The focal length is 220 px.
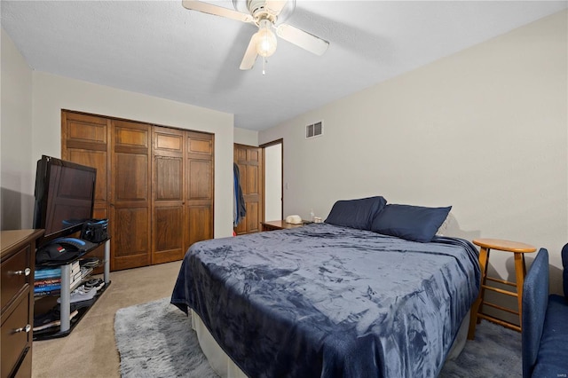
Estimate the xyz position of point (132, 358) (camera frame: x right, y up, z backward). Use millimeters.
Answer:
(-1008, -1127, -1497)

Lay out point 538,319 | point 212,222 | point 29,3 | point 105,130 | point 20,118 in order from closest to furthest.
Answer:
point 538,319
point 29,3
point 20,118
point 105,130
point 212,222

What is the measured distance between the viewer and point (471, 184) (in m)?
2.18

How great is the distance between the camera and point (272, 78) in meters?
2.81

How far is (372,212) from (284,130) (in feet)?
8.56

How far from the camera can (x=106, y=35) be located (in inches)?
80.4

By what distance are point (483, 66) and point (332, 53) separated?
4.64ft

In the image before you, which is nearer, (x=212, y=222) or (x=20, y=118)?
(x=20, y=118)

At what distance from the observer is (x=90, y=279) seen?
2.72 m

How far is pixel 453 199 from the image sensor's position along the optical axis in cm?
230

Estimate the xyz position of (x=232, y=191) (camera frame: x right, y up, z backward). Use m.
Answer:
(-0.96, -0.04, -4.25)

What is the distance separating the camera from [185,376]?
1353 mm

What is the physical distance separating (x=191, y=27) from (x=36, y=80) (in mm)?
2256

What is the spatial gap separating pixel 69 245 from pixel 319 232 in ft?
7.51

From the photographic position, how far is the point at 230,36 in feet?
6.68

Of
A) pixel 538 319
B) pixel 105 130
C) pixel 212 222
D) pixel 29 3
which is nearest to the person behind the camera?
pixel 538 319

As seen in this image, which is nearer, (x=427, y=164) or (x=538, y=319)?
(x=538, y=319)

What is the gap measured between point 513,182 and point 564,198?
307 millimetres

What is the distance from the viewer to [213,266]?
1.41 m

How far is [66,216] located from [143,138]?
1.64 metres

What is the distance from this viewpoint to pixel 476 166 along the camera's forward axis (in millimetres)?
2150

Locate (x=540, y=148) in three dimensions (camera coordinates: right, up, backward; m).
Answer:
(2.09, 0.33, -1.83)
